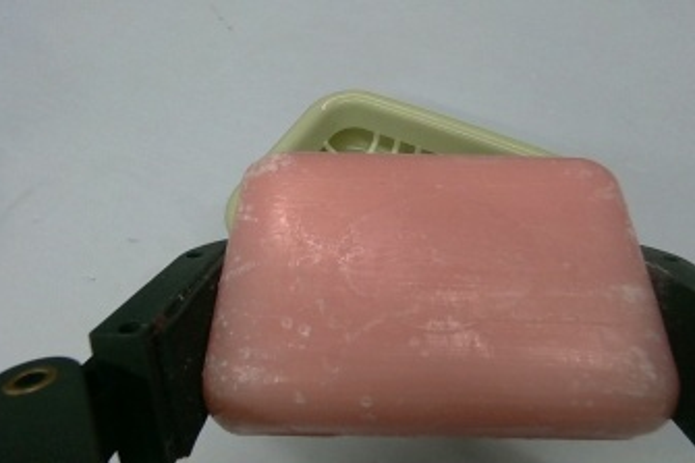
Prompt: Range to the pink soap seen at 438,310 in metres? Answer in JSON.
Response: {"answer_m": 0.072}

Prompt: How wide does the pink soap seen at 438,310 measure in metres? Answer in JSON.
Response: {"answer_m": 0.050}

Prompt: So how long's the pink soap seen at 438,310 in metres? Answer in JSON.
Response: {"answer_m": 0.073}

